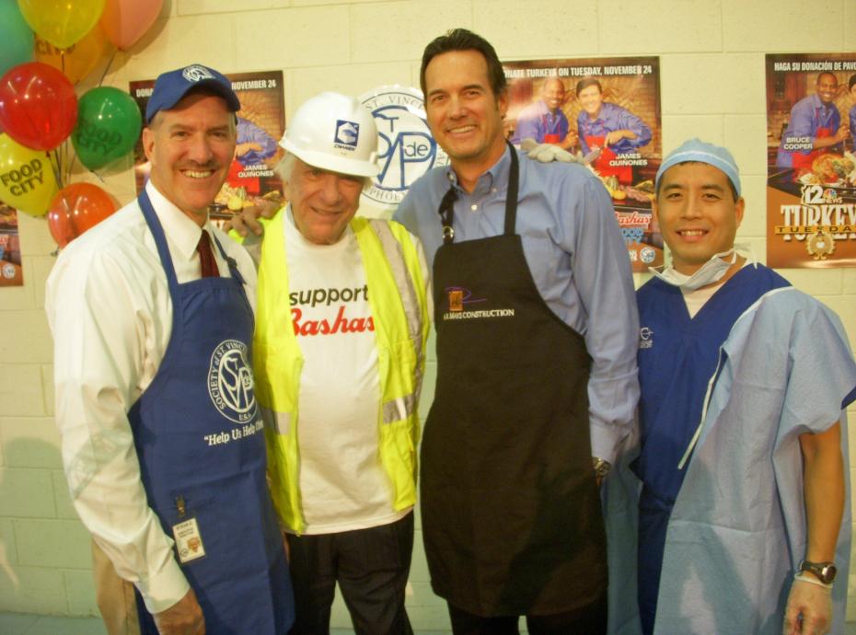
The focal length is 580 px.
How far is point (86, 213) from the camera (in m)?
2.281
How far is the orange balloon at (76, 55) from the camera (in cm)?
228.9
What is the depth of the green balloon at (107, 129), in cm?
225.2
